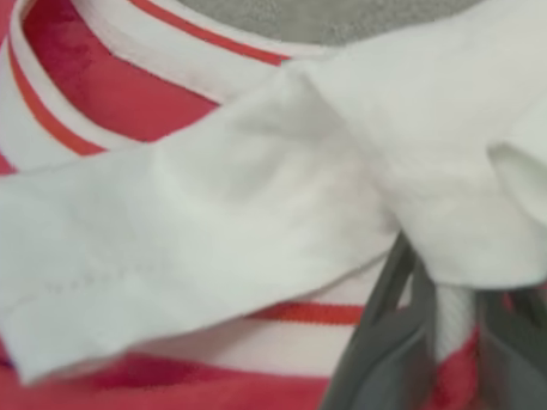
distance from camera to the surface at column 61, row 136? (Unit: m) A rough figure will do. 0.15 m
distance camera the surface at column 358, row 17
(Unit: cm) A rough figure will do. 15 cm
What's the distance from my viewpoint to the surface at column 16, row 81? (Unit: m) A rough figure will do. 0.17 m
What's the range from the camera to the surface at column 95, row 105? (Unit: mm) 166 mm
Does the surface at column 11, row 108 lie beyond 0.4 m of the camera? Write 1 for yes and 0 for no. 0
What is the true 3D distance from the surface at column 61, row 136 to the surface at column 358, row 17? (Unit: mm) 76 mm
